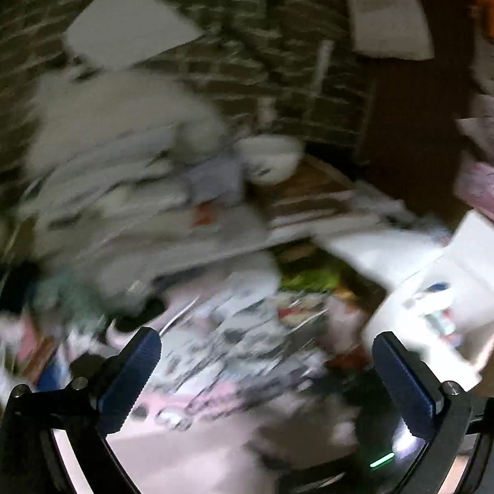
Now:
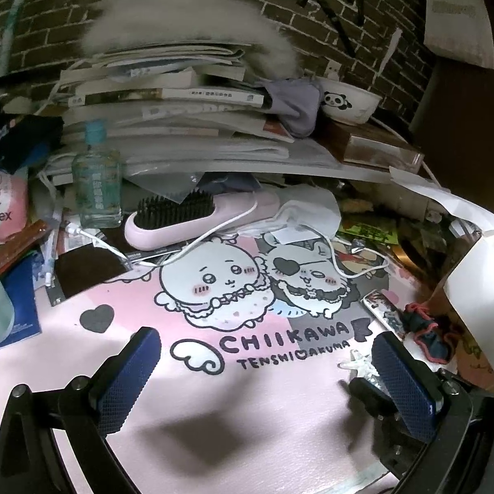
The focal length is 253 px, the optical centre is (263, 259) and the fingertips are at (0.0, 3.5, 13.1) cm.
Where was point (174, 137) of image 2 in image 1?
[122, 252]
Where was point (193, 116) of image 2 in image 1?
[131, 229]
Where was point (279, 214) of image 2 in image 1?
[225, 288]
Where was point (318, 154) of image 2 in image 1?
[244, 230]
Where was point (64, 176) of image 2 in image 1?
[52, 299]
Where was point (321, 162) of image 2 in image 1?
[248, 239]
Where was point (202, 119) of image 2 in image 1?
[138, 230]
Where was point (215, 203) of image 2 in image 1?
[169, 298]
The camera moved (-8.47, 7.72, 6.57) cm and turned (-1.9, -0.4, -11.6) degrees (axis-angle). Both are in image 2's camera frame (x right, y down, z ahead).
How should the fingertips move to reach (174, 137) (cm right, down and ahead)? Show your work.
Same point in image 1: (122, 252)
Lens distortion: too large to triangulate
Depth by eye ≈ 24.1 cm
Right of the camera ≈ -9.7 cm
Down from the camera ≈ -13.4 cm
Offset = (right, down, depth) - fingertips = (-9.7, -13.4, 24.1) - (0.0, 3.5, 13.1) = (-9.7, -16.9, 11.0) cm
Is that point where the fingertips would close? no
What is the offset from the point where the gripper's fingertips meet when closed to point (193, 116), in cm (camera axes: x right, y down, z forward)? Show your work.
Same point in image 1: (131, 229)
Lens distortion: too large to triangulate
Depth by eye ≈ 24.6 cm
Right of the camera ≈ -7.9 cm
Down from the camera ≈ -16.2 cm
Offset = (right, down, depth) - fingertips = (-7.9, -16.2, 24.6) - (0.0, 3.5, 13.1) = (-7.9, -19.7, 11.5) cm
Is that point where the fingertips would close? no
